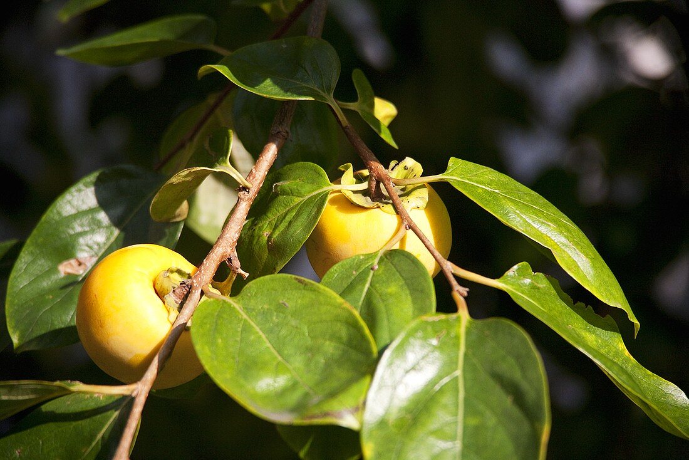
| camera depth of the green leaf at (539,226) | 44 cm |
| closest between the surface at (480,357) and the persimmon calyx at (384,200) | the surface at (480,357) |
| the yellow persimmon at (133,316) distance from lens | 42 cm |
| closer one (the surface at (60,279), the thin stem at (403,211)) | the thin stem at (403,211) |
| which farther the surface at (290,392) or the surface at (24,311) | the surface at (24,311) |
| 3D distance between the thin stem at (403,211) and the surface at (480,357) | 8 cm |
| Distance (the yellow persimmon at (133,316), the persimmon calyx at (384,200)) | 13 cm |
